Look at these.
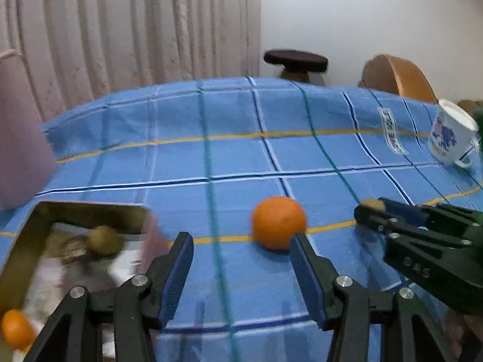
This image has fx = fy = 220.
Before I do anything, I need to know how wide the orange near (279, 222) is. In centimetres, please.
4.4
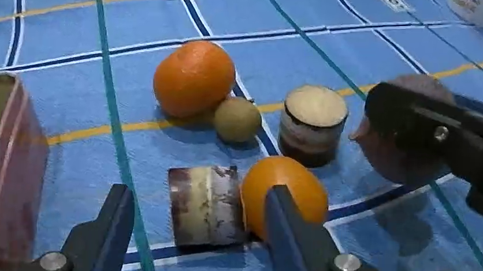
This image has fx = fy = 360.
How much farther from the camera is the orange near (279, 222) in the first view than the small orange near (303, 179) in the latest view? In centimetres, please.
2.6
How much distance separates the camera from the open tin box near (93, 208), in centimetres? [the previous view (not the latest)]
16.2
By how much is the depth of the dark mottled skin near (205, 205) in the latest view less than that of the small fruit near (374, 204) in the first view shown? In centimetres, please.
4.7
